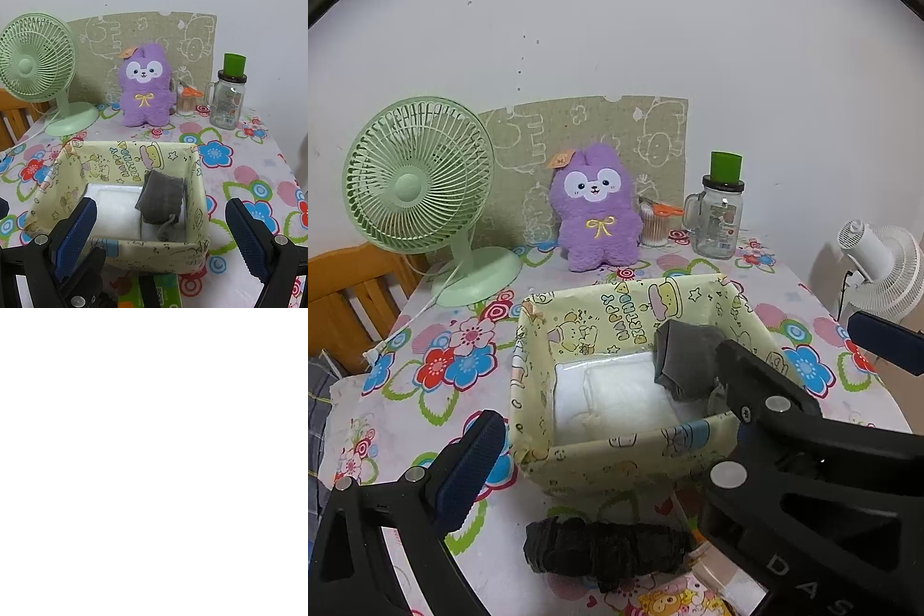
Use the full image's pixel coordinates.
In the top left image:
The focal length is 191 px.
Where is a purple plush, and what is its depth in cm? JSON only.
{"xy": [145, 88], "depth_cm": 43.8}
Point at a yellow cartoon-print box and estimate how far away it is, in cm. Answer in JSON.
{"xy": [162, 256], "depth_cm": 15.4}
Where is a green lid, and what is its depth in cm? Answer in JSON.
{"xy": [234, 65], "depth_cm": 37.7}
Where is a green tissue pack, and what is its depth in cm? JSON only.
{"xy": [159, 297], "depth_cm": 16.7}
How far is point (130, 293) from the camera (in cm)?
17.0
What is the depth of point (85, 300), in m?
0.063
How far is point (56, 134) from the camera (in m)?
0.455
